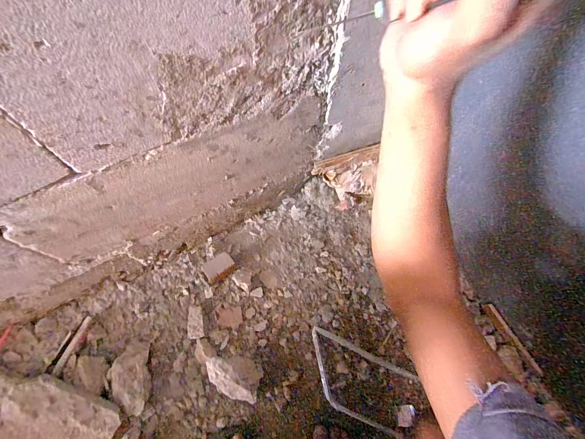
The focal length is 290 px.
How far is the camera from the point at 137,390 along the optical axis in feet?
1.736

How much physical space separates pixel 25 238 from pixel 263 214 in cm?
43.8

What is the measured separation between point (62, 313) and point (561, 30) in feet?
3.066

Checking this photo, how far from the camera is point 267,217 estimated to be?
2.345 feet

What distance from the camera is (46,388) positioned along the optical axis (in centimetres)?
50.0

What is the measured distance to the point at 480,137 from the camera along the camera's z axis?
46.9 cm

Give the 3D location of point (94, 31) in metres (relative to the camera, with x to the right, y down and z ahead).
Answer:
(-0.155, -0.147, 0.227)

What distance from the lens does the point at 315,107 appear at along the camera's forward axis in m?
0.442

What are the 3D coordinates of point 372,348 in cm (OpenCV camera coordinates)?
(17.2, 27.9, 62.4)

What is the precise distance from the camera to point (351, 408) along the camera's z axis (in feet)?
1.904

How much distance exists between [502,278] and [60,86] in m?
0.734

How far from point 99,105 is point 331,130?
0.355 m

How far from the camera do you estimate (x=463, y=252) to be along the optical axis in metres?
0.634

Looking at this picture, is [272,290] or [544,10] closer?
[544,10]

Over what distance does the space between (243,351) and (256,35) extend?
571 mm

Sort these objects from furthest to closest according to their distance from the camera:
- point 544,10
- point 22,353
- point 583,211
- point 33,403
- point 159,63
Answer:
1. point 22,353
2. point 33,403
3. point 583,211
4. point 544,10
5. point 159,63

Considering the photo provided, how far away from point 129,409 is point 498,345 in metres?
0.738

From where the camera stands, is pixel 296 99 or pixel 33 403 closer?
pixel 296 99

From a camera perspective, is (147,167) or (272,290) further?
(272,290)

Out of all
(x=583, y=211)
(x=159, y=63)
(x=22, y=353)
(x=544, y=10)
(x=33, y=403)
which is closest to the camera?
(x=159, y=63)

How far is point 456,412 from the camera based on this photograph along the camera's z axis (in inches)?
9.31

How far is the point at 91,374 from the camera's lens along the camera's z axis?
1.809ft

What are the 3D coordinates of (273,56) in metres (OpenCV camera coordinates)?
(-0.022, -0.188, 0.334)
